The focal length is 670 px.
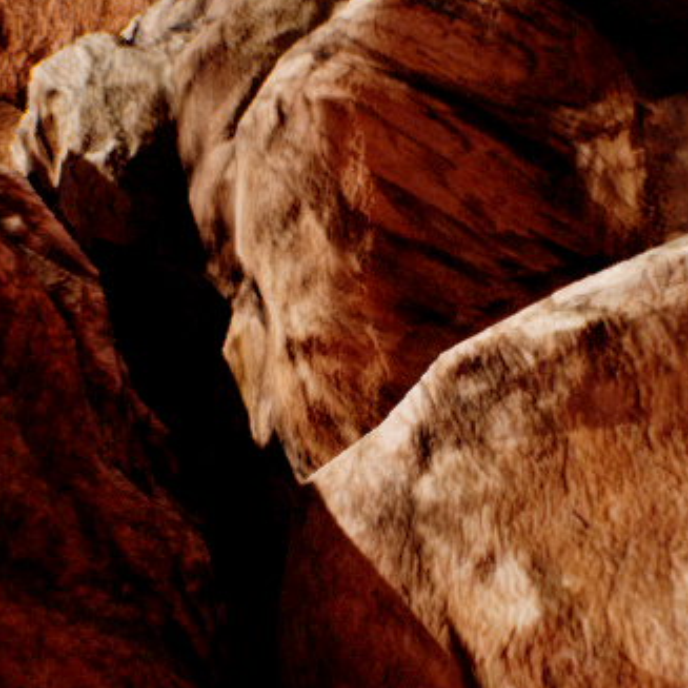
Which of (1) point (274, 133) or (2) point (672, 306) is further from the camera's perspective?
(1) point (274, 133)

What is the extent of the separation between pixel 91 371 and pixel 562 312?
4.26 meters

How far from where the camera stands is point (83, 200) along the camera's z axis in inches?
448

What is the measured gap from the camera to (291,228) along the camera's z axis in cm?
711

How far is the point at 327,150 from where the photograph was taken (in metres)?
6.88

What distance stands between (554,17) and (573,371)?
6402mm

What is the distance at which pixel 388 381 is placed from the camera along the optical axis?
6459mm

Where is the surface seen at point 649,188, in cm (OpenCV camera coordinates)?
(358, -180, 775)

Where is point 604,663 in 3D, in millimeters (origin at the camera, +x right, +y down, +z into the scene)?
(1449, 1774, 3568)

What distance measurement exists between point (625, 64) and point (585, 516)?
6856 millimetres

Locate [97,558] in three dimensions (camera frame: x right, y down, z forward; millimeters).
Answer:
(-1768, 1566, 4926)

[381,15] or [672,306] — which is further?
[381,15]

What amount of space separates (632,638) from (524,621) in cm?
59

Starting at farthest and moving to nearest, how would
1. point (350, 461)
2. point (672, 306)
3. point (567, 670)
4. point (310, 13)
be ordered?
1. point (310, 13)
2. point (350, 461)
3. point (672, 306)
4. point (567, 670)

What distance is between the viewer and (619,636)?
3600 millimetres

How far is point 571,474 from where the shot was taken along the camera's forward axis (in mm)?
4024

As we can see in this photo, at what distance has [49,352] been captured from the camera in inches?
202

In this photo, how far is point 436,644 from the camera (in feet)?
13.0

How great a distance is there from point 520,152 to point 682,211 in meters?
1.97

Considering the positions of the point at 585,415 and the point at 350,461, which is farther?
the point at 350,461

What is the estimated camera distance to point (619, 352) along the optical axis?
406 centimetres

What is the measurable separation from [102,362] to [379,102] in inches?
152

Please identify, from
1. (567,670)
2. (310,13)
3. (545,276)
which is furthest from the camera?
(310,13)
